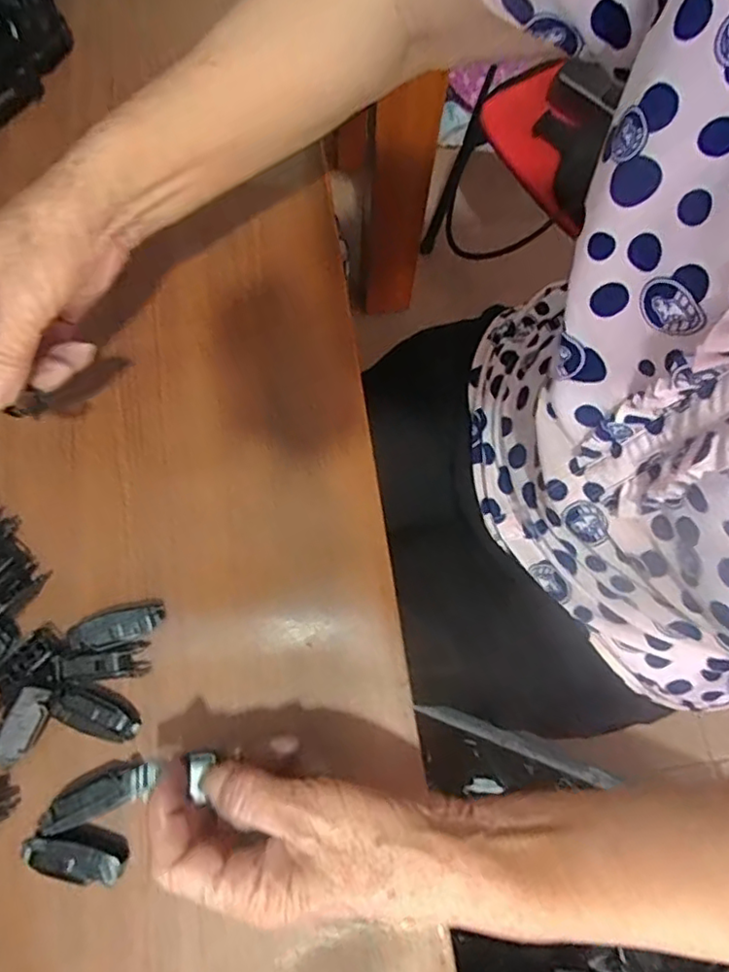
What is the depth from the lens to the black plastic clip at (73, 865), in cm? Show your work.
Opposite edges: (22, 851), (122, 872)
Real size parallel to the image plane ≈ 5.1 cm
Size in pixels = √((122 − 22)² + (872 − 851)²) = 102 px
Focal length ≈ 600 px
Depth = focal length × real size ÷ size in pixels = 600 × 5.1 ÷ 102 = 30.0 cm
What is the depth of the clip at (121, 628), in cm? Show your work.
Opposite edges: (65, 638), (165, 617)
Real size parallel to the image plane ≈ 5.7 cm
Size in pixels = √((165 − 65)² + (638 − 617)²) = 102 px
Depth = focal length × real size ÷ size in pixels = 600 × 5.7 ÷ 102 = 33.5 cm
